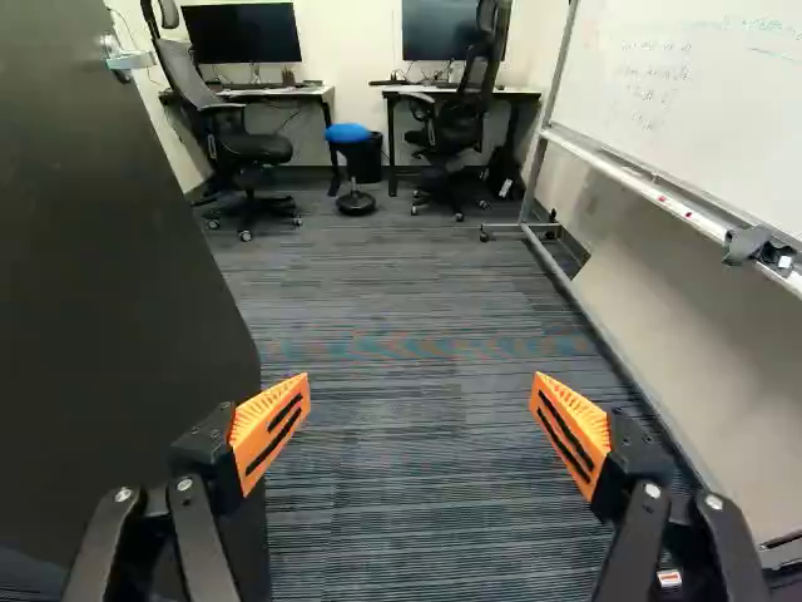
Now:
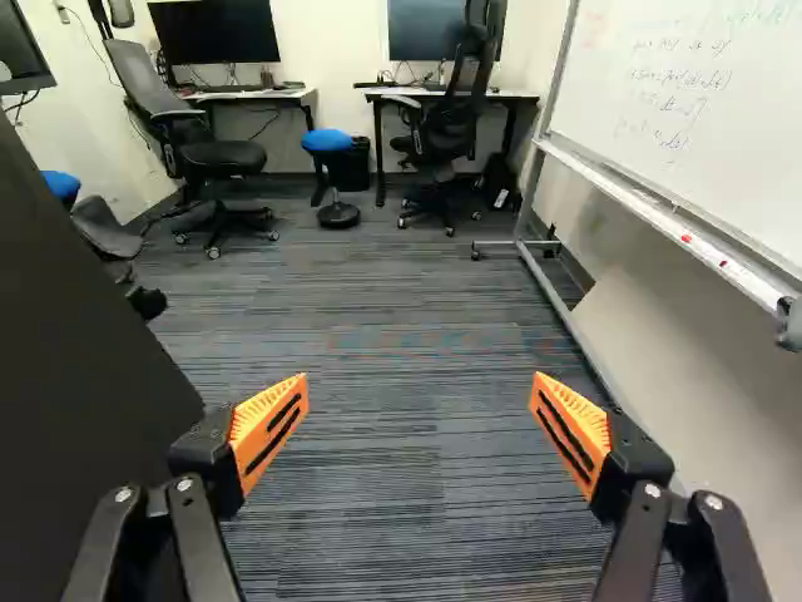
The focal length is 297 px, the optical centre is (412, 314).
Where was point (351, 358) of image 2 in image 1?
[379, 320]
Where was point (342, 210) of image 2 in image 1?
[359, 198]
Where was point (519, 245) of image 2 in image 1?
[523, 227]
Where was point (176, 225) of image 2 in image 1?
[208, 211]
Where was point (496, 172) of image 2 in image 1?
[501, 164]
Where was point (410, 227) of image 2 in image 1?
[422, 214]
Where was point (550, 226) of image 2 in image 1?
[551, 211]
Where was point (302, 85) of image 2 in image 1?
[321, 84]
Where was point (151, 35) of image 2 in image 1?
[186, 37]
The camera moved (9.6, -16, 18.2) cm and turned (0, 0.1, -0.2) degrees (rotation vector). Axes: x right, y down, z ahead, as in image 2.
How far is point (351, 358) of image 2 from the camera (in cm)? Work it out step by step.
Match in image 1: (379, 320)
Lens distortion: small
Without the rotation = (379, 320) rotated by (0, -0.1, 0.2) degrees = (378, 320)
Parallax in y = 320 - 358 = -38 px
Pixels from centre = 320 - 314 = 6 px
Depth = (focal length * move down - pixels from centre * move ahead) / parallax = (297 * (-16) - 6 * 18.2) / (-38) = (-4752 - 109.2) / (-38) = -4861.2 / (-38) = 127.9 cm
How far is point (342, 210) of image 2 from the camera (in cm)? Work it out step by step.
Match in image 1: (359, 198)
Lens distortion: small
Without the rotation = (359, 198) rotated by (0, -0.1, 0.2) degrees = (359, 198)
Parallax in x = 359 - 342 = 17 px
Pixels from centre = 359 - 412 = -53 px
Depth = (focal length * move right - pixels from centre * move ahead) / parallax = (297 * 9.6 - (-53) * 18.2) / 17 = (2851.2 - (-964.6)) / 17 = 3815.8 / 17 = 224.5 cm
